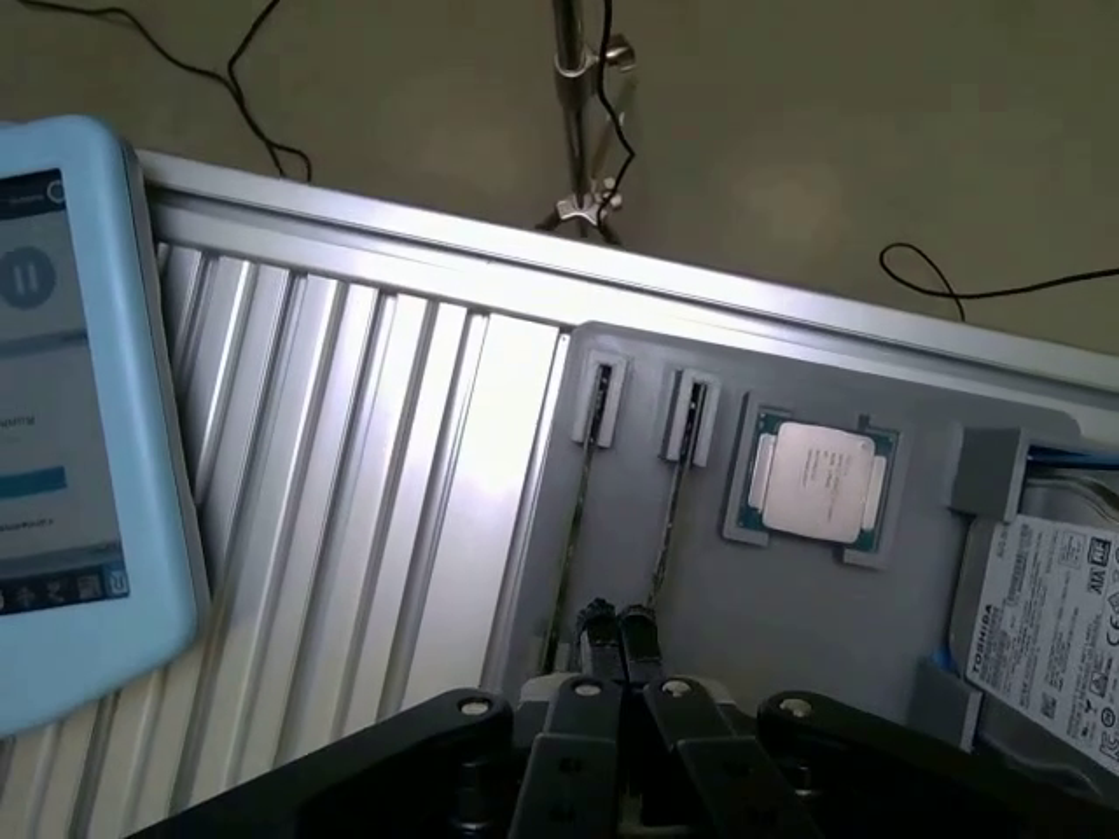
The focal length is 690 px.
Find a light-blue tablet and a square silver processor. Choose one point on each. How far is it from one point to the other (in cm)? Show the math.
Light-blue tablet: pixel (70, 422), depth ~ 25.2 cm
Square silver processor: pixel (815, 481), depth ~ 26.1 cm
Offset in the image plane ~ 27.9 cm
Depth offset = 26.1 - 25.2 = 0.9 cm
Distance = sqrt(offset in the image plane**2 + depth offset**2) = sqrt(27.9**2 + 0.9**2) = 27.9 cm
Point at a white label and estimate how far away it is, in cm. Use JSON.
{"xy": [1053, 635], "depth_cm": 20.7}
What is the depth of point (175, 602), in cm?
25.1
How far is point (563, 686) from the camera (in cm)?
10.9
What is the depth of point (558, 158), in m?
1.132
